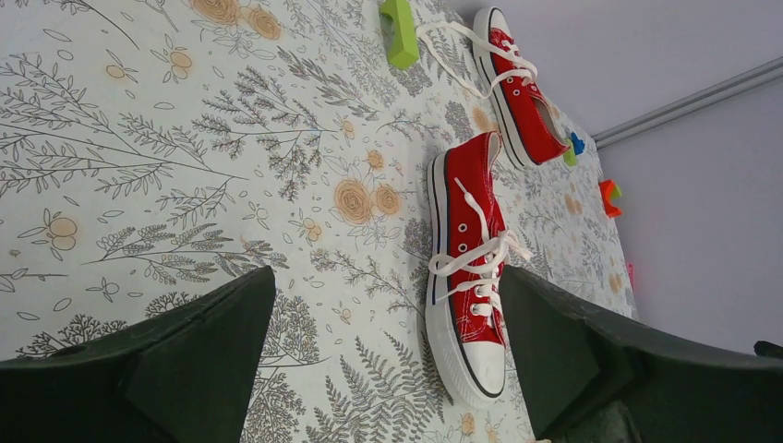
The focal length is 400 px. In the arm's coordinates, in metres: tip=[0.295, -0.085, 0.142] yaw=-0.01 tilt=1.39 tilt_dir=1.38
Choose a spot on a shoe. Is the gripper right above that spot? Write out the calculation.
Shoe: at (474, 240)
Spot straight below the gripper: (237, 325)
Offset right in the image ≈ 0.180 m
Offset up in the image ≈ 0.093 m
Image right, in the arm's axes = (cos(yaw), sin(yaw)) = (cos(-0.01), sin(-0.01)) = (1.000, -0.010)
Image up, in the arm's axes = (-sin(yaw), cos(yaw)) = (0.010, 1.000)
Move = offset right · image right + offset up · image up = 0.180 · (1.000, -0.010) + 0.093 · (0.010, 1.000) = (0.181, 0.091) m
New position = tip + move = (0.295, -0.085) + (0.181, 0.091) = (0.476, 0.006) m
Distance to move = √(0.181² + 0.091²) = 0.203 m
Lined up (within 0.02 m)? 0.203 ≥ 0.02, so no
